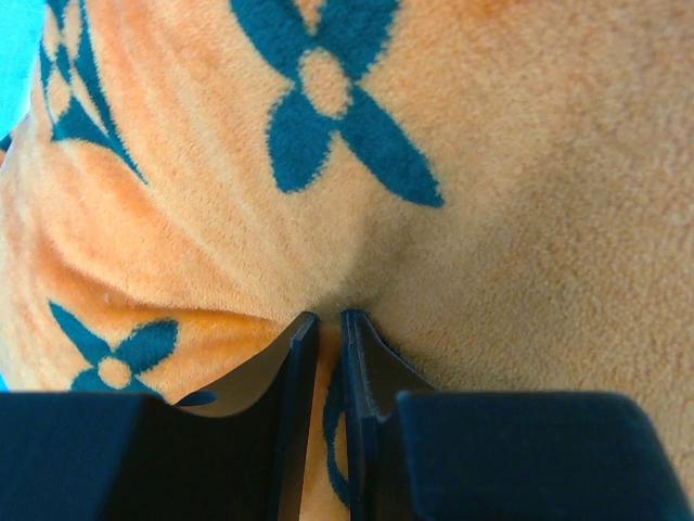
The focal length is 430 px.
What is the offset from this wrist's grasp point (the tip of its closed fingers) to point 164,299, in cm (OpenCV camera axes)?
(-6.2, -0.6, 0.7)

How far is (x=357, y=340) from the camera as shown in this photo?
0.360 feet

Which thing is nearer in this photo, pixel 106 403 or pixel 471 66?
pixel 106 403

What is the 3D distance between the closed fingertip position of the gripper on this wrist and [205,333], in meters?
0.046

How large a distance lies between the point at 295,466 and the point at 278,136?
0.086 metres

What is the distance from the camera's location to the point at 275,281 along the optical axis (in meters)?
0.137

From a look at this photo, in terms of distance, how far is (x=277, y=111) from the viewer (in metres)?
0.119

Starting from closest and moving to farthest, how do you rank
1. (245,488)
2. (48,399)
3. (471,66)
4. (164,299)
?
(48,399) → (245,488) → (471,66) → (164,299)

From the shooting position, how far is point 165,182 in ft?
0.452

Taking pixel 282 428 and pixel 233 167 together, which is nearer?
pixel 282 428

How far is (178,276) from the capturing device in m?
0.150

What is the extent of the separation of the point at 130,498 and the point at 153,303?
0.142 metres

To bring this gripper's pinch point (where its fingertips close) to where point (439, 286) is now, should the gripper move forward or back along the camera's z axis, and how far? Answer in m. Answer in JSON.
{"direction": "back", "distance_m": 0.033}

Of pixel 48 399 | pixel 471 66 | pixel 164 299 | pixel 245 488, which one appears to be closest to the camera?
pixel 48 399

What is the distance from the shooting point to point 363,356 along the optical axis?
9.7cm

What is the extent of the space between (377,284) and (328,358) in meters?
0.028

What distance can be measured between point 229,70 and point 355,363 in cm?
8.6

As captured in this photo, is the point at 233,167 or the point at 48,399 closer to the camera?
the point at 48,399

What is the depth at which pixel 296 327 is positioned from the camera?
0.122 meters

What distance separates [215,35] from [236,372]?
9.1 cm

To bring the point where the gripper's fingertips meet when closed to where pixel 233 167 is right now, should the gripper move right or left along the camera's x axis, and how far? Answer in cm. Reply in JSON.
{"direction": "left", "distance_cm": 2.8}

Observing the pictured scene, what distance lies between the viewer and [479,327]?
11.3 centimetres

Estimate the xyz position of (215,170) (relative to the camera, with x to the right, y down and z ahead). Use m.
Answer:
(-0.041, -0.029, 0.127)

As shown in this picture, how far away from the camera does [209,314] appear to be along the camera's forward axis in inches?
6.05

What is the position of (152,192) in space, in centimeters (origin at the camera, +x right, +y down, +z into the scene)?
(-6.9, -2.5, 14.6)

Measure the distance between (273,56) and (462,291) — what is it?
80mm

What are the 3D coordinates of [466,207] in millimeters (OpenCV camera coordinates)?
(28, -14, 104)
